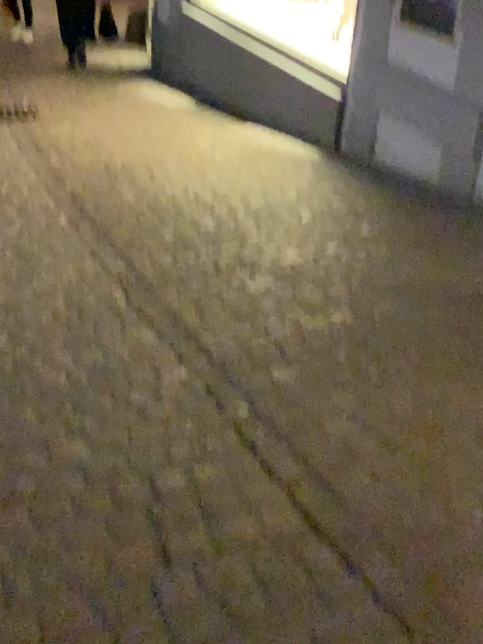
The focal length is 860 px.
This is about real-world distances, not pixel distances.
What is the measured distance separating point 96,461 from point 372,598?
0.74 meters

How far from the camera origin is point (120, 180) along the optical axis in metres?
3.97

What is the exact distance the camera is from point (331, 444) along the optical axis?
230 centimetres

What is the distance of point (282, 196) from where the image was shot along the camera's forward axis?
12.2 feet

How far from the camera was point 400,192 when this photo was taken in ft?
12.8

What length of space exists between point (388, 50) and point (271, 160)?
35.3 inches

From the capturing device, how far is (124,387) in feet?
8.27

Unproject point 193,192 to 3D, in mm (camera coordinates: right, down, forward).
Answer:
(-215, -578, 3817)

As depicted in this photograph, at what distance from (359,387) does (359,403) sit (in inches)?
3.6

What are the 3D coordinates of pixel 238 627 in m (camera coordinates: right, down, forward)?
(-0.01, 0.58, 1.72)

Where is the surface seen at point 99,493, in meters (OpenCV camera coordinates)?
(-0.33, 0.40, 2.04)

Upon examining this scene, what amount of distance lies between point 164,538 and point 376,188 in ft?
7.91

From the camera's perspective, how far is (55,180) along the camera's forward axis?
3.96m

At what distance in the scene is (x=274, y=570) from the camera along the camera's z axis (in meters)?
1.87

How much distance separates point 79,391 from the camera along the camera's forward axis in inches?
97.9

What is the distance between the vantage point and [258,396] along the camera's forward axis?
2.51m
